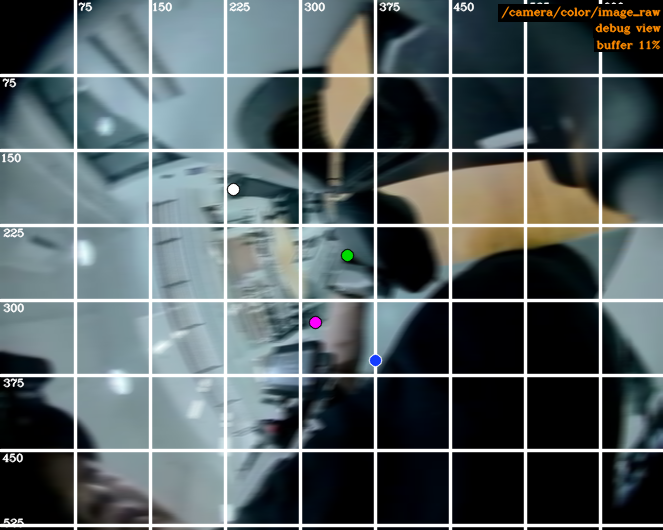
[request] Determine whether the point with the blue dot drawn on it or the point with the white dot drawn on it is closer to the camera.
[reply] It's the point with the white dot drawn on it.
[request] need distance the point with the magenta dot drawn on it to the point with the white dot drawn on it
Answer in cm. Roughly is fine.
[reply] Looks like 299 cm.
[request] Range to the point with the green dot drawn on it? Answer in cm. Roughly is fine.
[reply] 20 cm, roughly.
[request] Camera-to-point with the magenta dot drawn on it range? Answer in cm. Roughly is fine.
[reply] The point with the magenta dot drawn on it sits about 350 cm away.
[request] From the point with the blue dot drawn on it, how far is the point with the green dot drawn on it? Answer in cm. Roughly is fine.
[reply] Around 280 cm, point to point.
